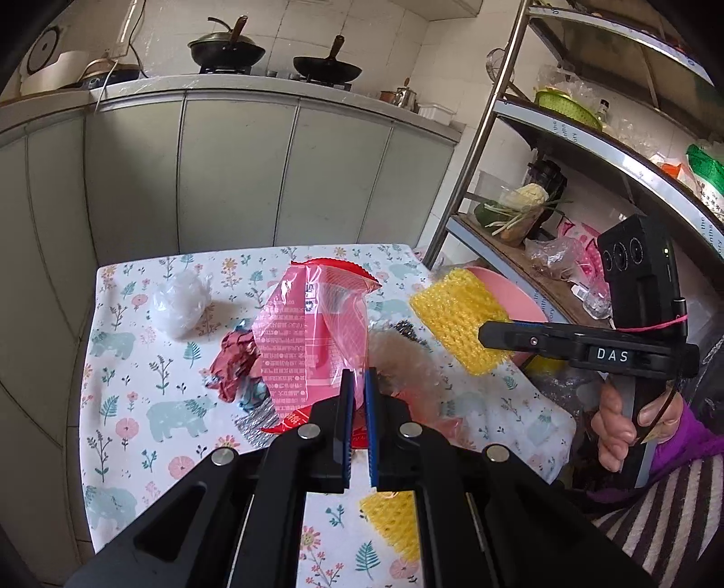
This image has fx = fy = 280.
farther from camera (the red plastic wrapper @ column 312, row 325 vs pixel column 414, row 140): pixel column 414, row 140
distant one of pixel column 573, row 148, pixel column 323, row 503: pixel column 573, row 148
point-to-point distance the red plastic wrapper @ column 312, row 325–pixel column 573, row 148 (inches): 29.5
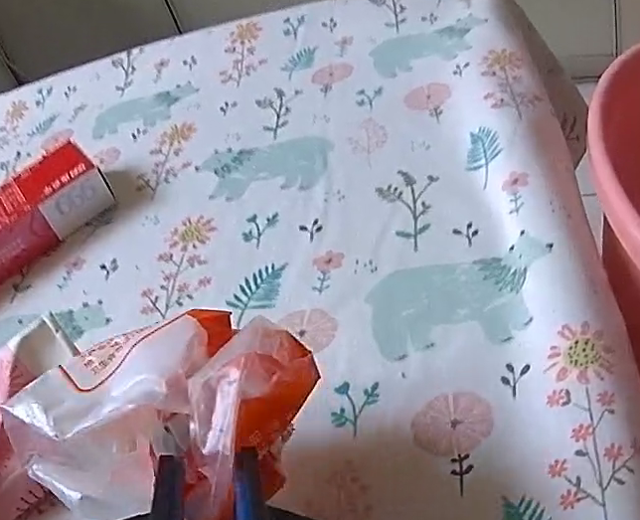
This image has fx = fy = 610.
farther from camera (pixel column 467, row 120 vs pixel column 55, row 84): pixel column 55, row 84
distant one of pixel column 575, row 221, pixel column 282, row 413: pixel column 575, row 221
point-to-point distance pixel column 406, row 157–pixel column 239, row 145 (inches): 3.4
